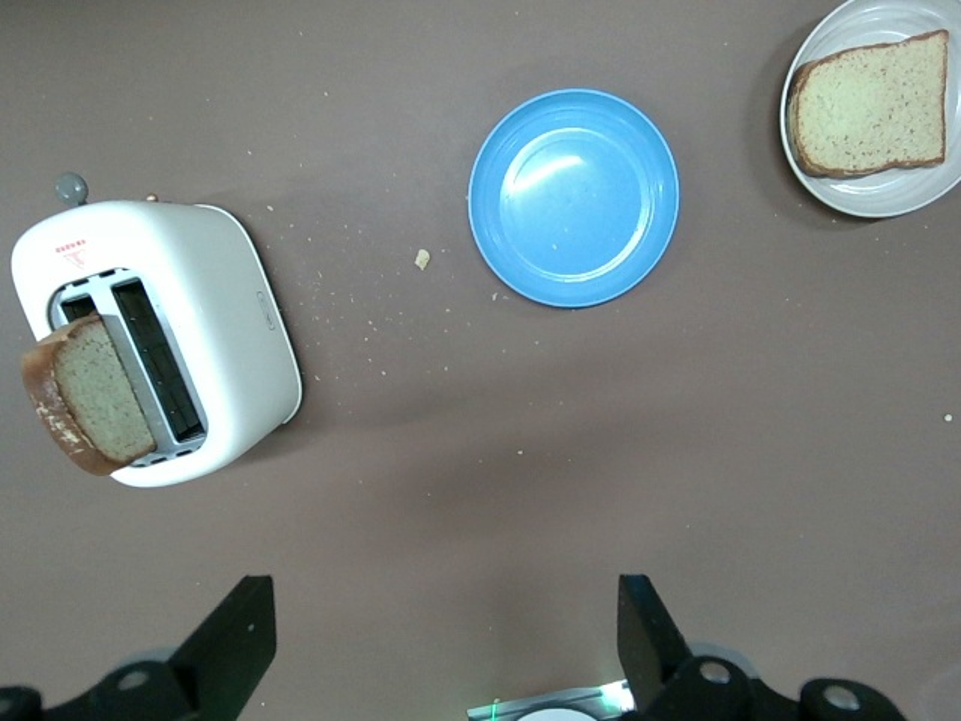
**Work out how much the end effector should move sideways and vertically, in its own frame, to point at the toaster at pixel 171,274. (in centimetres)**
left 22.4 centimetres, up 10.7 centimetres

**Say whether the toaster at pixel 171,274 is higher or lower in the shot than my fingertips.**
higher

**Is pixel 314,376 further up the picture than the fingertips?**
yes

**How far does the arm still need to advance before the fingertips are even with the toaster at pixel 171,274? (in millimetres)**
about 277 millimetres

